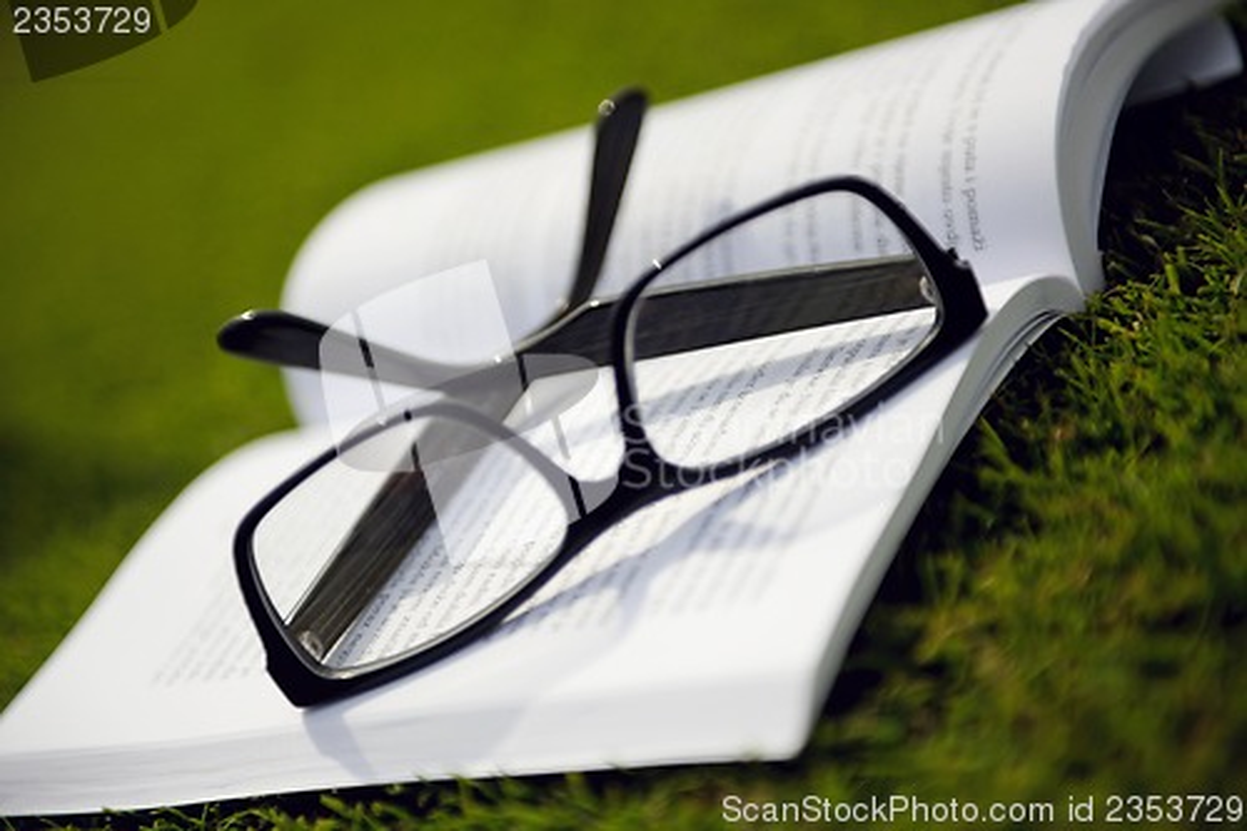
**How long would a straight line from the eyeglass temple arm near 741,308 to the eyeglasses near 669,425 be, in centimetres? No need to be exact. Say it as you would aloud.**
three centimetres

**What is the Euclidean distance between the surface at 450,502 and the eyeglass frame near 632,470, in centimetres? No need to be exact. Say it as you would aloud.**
four centimetres

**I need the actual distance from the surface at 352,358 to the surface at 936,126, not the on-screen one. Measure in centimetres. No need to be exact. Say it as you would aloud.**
twelve centimetres

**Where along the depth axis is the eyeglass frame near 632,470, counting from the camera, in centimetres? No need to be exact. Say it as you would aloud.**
thirty-three centimetres

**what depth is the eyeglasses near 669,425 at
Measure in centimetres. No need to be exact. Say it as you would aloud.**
thirty-four centimetres

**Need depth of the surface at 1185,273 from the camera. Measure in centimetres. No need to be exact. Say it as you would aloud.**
thirty-five centimetres

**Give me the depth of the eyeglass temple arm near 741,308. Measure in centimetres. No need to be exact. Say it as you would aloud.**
thirty-six centimetres

